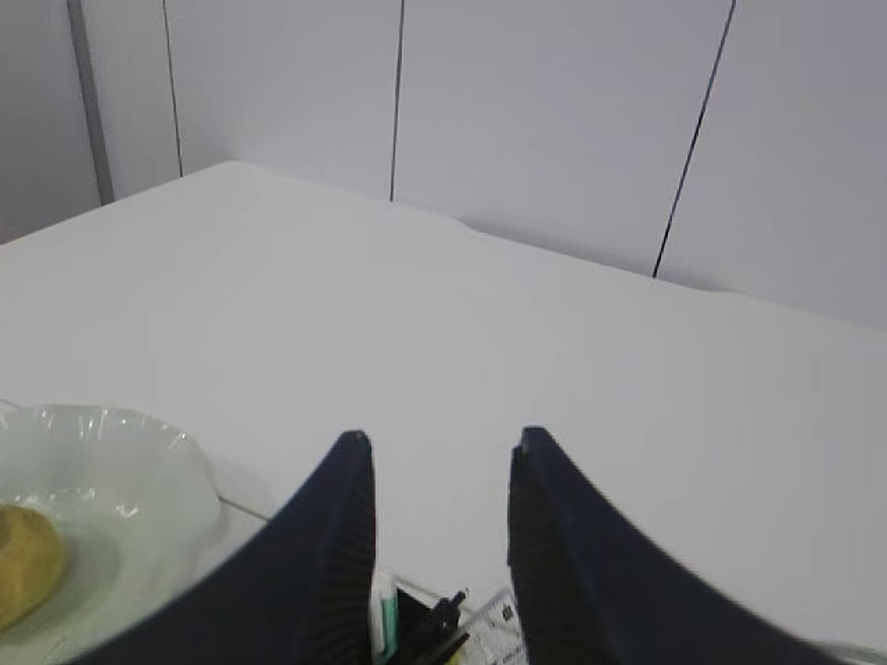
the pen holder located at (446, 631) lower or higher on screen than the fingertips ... lower
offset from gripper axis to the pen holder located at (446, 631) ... 5 mm to the right and 194 mm down
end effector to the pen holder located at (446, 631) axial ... 126 mm
